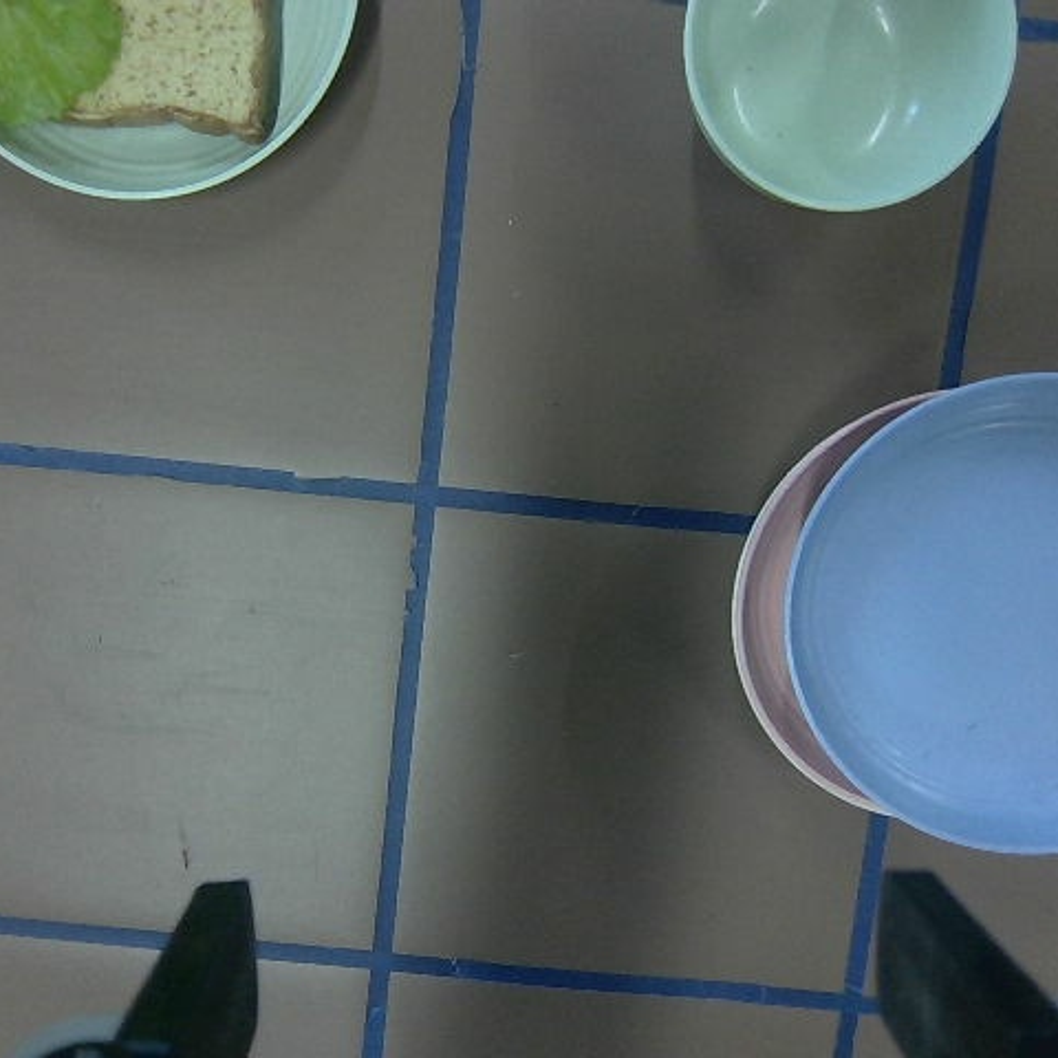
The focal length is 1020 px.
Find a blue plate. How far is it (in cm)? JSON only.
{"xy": [986, 578], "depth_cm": 49.3}
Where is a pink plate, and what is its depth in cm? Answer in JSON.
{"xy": [761, 585], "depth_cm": 47.9}
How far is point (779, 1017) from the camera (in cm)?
52.6
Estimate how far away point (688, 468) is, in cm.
49.2
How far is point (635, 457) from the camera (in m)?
0.491
